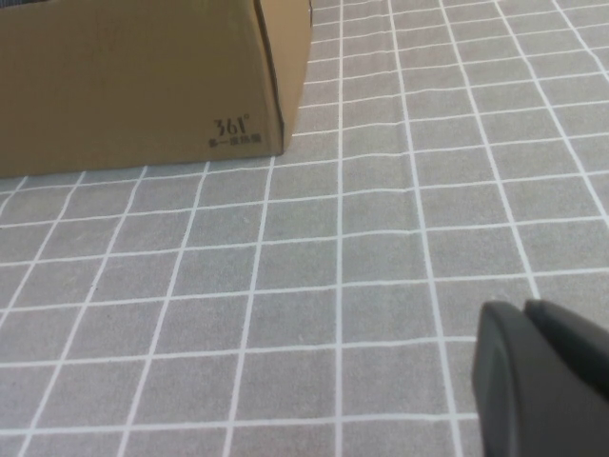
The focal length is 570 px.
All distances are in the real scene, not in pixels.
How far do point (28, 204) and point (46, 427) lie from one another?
0.195 metres

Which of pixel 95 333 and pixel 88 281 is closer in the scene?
pixel 95 333

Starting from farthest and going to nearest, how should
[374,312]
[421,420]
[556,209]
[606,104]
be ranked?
[606,104] > [556,209] > [374,312] > [421,420]

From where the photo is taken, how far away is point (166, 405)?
0.267 m

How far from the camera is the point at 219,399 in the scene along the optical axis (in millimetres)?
265

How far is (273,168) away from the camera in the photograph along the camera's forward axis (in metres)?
0.397

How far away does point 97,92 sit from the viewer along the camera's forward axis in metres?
0.381

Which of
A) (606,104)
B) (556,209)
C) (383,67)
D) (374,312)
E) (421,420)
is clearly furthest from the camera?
(383,67)

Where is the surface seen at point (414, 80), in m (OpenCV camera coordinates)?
(0.094, -0.123, 0.457)

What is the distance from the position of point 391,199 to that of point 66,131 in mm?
233

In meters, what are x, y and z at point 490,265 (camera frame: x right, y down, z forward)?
(0.101, 0.016, 0.300)

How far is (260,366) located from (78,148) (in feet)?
0.772

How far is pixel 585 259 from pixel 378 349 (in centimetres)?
11.8

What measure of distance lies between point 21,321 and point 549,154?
1.082ft

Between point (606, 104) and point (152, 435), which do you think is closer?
point (152, 435)

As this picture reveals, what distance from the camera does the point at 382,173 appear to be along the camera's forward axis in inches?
14.70

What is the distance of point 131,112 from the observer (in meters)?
0.390

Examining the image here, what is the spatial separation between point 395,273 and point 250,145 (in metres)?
0.154

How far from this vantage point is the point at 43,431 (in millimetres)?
267

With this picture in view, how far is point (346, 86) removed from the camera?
1.534 ft

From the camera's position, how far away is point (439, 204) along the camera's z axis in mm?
342

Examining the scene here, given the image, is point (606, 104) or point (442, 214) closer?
point (442, 214)

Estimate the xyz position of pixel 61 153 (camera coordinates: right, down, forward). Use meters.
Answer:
(-0.172, -0.059, 0.422)
